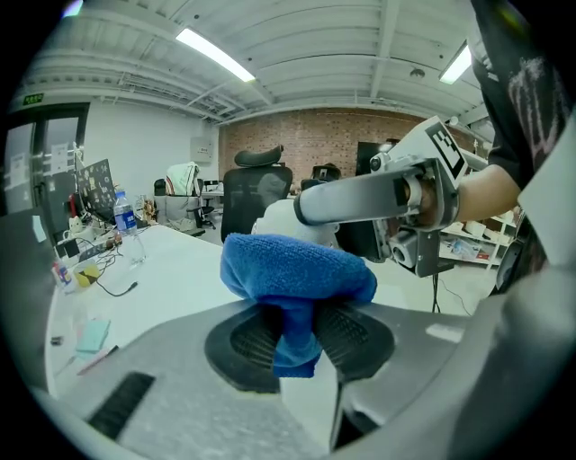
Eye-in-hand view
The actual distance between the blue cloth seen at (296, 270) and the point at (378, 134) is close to 3.1 meters.
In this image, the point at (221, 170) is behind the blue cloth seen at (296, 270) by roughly 3.2 meters.
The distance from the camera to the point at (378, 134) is 2.0 meters.
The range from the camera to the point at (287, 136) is 2.6 meters.
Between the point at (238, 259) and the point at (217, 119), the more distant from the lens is the point at (217, 119).
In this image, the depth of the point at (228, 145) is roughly 3.1 meters.
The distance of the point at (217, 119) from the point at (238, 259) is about 4.4 meters.
